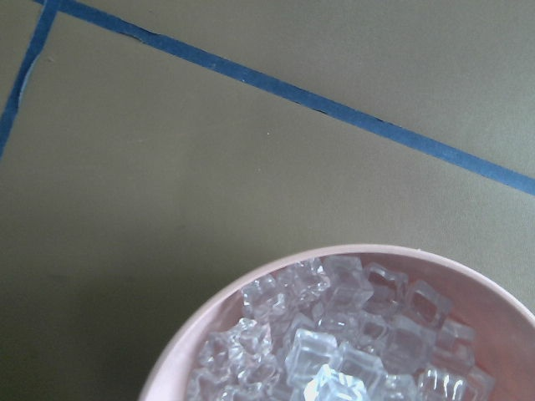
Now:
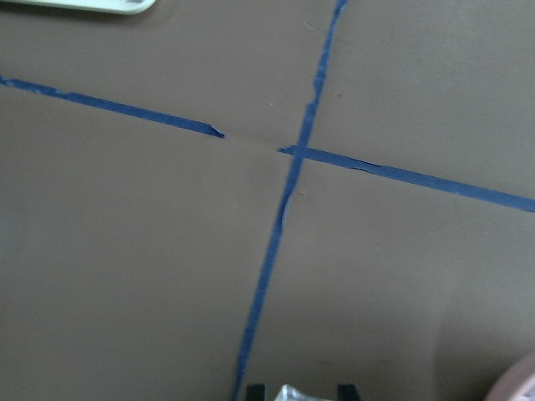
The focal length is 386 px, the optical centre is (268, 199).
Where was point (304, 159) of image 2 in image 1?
[58, 13]
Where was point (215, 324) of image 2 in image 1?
out of view
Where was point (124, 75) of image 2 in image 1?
out of view
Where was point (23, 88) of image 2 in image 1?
out of view
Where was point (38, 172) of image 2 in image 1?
out of view
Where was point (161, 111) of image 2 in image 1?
out of view
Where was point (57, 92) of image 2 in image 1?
out of view
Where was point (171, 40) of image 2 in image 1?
out of view
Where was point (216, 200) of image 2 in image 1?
out of view
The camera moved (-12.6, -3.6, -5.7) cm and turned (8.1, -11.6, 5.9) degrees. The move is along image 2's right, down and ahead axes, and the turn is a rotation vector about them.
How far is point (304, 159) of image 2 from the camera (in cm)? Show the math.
In image 1: (58, 13)
Lens distortion: small
With the camera's turn undone = (58, 13) rotated by (-8.1, 11.6, -5.9) degrees = (145, 104)
Shift in x = 145 - 304 = -159 px
Pixels from centre = 145 - 268 = -123 px
Depth = (focal length * move right - pixels from centre * move ahead) / shift = (386 * (-12.6) - (-123) * (-5.7)) / (-159) = (-4863.6 - 701.1) / (-159) = -5564.7 / (-159) = 35.0 cm
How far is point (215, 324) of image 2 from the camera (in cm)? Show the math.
In image 1: out of view, so can't triangulate
Depth ≈ 35.1 cm
